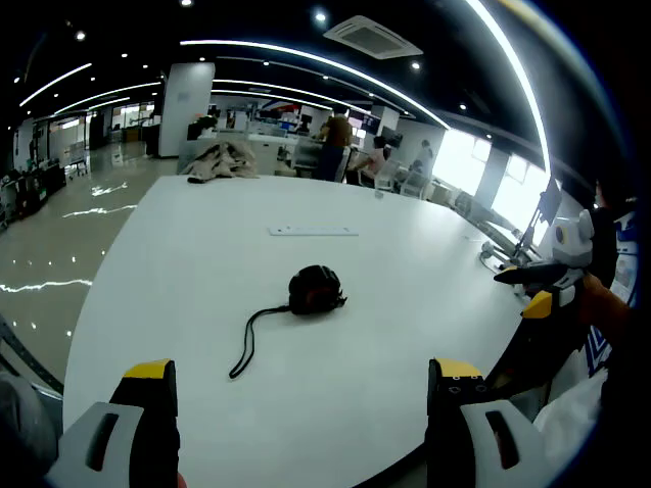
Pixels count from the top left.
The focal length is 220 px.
When the point at column 423, row 100 and the point at column 231, row 348 are compared by distance to the camera, the closer is the point at column 231, row 348.
Relative to the camera, the point at column 465, row 247 sits at a depth of 1.00 m.
Checking the point at column 299, row 387 against the point at column 290, row 249, the farther from the camera turns out to be the point at column 290, row 249.
From where the picture was taken, the point at column 259, row 204 is about 0.73 m away.
The distance from the camera to the point at column 190, row 152 is 0.96 m.
